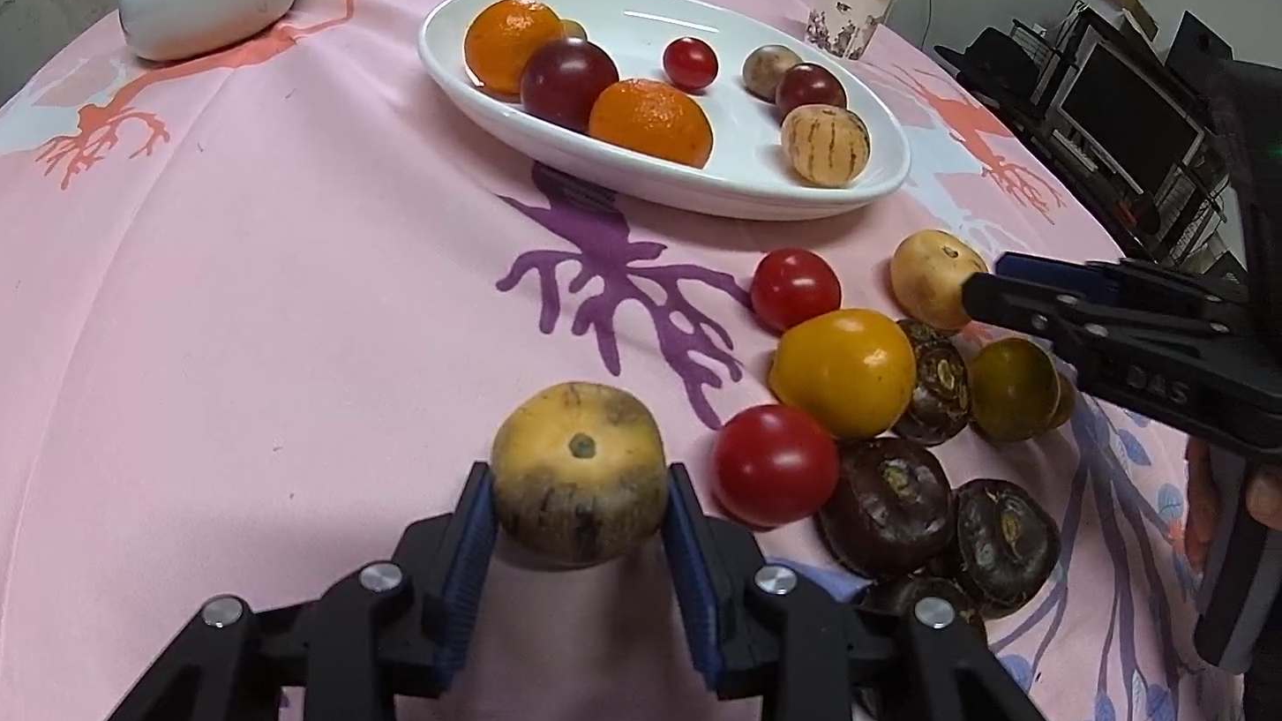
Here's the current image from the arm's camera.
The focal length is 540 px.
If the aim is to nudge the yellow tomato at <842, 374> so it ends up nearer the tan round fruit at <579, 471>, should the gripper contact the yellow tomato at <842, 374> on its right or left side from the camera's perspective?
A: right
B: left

A

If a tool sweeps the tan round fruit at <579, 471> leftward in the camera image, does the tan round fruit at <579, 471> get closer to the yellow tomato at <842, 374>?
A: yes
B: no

B

